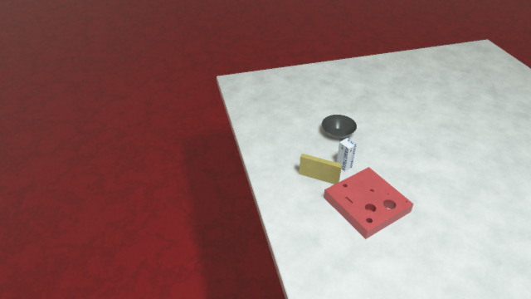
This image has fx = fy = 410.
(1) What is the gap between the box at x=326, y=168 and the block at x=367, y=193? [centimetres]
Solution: About 1.2 centimeters.
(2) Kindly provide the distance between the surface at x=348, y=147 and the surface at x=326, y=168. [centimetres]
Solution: About 7.4 centimeters.
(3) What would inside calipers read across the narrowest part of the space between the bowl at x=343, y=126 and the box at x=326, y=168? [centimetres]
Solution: About 13.2 centimeters.
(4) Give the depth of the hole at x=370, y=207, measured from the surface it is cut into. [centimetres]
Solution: About 2.0 centimeters.
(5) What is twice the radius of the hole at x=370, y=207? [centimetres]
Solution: About 2.5 centimeters.
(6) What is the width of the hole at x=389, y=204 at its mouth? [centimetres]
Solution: About 2.8 centimeters.
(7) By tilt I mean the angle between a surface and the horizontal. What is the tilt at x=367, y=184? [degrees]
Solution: About 0°.
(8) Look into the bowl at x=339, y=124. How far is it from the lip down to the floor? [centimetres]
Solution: About 3.0 centimeters.
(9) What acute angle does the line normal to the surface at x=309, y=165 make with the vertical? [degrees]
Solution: About 90°.
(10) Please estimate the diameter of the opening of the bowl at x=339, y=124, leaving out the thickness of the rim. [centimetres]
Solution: About 9.4 centimeters.
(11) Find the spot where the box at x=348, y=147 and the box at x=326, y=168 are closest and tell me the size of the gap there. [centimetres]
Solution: About 4.0 centimeters.
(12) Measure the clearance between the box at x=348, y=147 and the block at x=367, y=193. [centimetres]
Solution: About 3.8 centimeters.
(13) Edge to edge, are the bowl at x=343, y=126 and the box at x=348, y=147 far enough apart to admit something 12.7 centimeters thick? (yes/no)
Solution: No.
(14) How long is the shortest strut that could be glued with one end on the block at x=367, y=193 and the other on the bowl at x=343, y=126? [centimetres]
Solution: About 12.2 centimeters.
